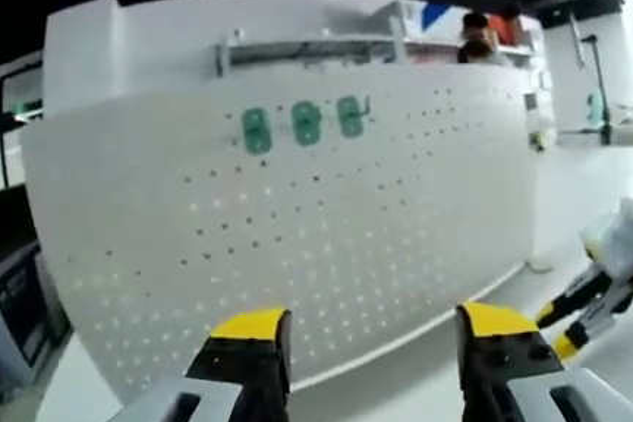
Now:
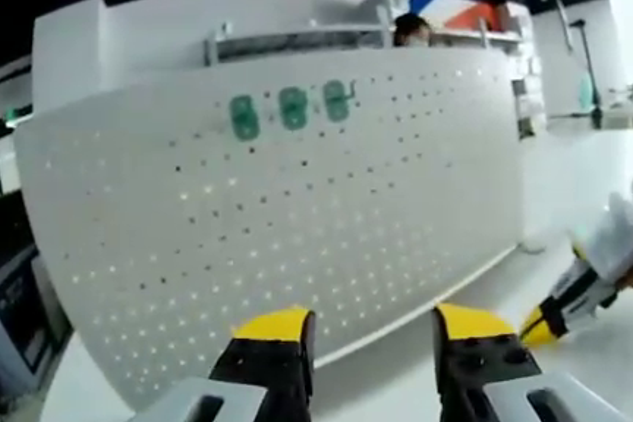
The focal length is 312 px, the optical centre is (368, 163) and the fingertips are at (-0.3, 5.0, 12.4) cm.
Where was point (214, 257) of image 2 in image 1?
[221, 269]
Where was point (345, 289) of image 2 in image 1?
[351, 305]
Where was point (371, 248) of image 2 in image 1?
[379, 265]
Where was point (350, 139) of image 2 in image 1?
[363, 156]
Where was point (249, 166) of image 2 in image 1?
[260, 180]
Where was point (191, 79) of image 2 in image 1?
[203, 90]
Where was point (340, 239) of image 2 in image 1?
[349, 256]
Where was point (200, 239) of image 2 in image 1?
[206, 251]
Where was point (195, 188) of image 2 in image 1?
[204, 200]
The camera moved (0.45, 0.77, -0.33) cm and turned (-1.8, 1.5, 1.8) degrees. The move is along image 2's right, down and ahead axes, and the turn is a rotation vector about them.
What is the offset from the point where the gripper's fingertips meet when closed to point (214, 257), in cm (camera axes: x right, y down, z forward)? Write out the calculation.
In image 1: (221, 269)
Lens distortion: too large to triangulate
Estimated depth: about 27.7 cm
Right of the camera: about -15.5 cm
Down from the camera: about 9.5 cm
From the fingertips = (right, down, depth) - fingertips = (-15.5, 9.5, 27.7) - (-0.3, 5.0, 12.4) = (-15.2, 4.5, 15.3) cm
Would the fingertips close on that exact spot? no
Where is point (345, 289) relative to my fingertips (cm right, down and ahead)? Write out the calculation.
In image 1: (351, 305)
Lens distortion: small
Without the rotation = (351, 305) rotated by (1.8, -1.5, -1.8) degrees = (347, 294)
Parallax in y = 294 - 289 = 5 px, too small to triangulate
Estimated depth: about 35.5 cm
Right of the camera: about -2.8 cm
Down from the camera: about 15.2 cm
From the fingertips = (right, down, depth) - fingertips = (-2.8, 15.2, 35.5) - (-0.3, 5.0, 12.4) = (-2.5, 10.2, 23.1) cm
Would the fingertips close on that exact spot? no
